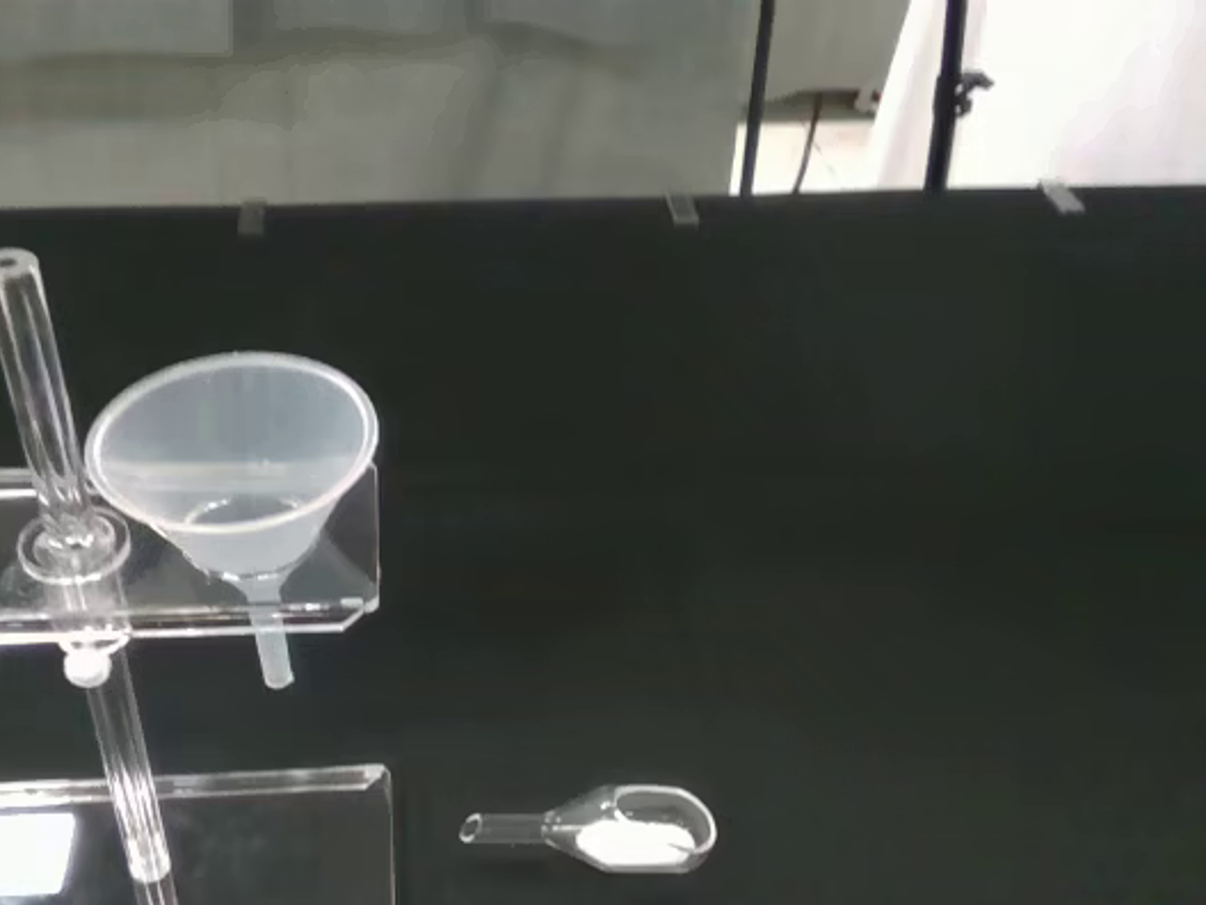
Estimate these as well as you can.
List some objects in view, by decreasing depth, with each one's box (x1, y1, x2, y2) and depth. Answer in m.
1. black metal stand: [925, 0, 968, 194], 1.260 m
2. clear glass scoop: [459, 784, 717, 873], 0.586 m
3. white powder: [576, 820, 697, 868], 0.583 m
4. white plastic funnel: [85, 352, 377, 688], 0.481 m

